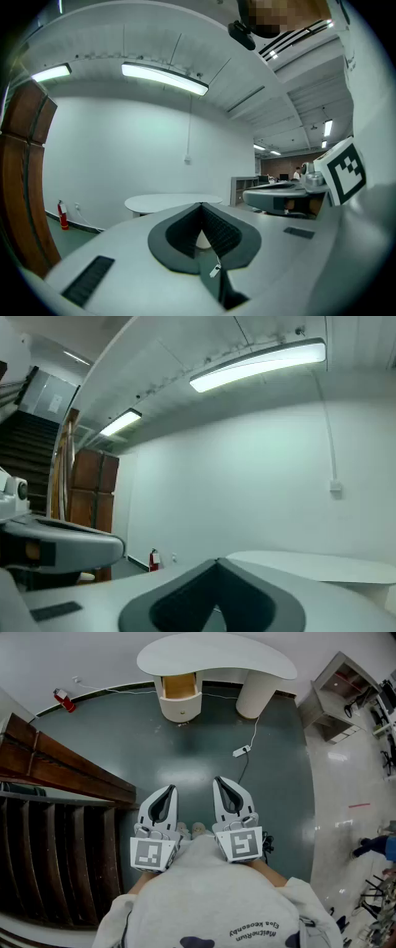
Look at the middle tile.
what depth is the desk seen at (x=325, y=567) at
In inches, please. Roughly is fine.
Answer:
Approximately 26 in
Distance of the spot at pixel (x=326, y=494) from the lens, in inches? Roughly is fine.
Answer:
Approximately 39 in
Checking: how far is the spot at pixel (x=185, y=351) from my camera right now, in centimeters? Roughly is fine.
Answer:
Approximately 134 cm
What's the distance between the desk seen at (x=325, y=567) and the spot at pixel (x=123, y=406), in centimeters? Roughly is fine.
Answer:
Approximately 318 cm
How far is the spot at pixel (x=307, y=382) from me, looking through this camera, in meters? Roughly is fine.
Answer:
Approximately 1.24 m
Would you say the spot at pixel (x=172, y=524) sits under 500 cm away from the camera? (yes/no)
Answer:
Yes
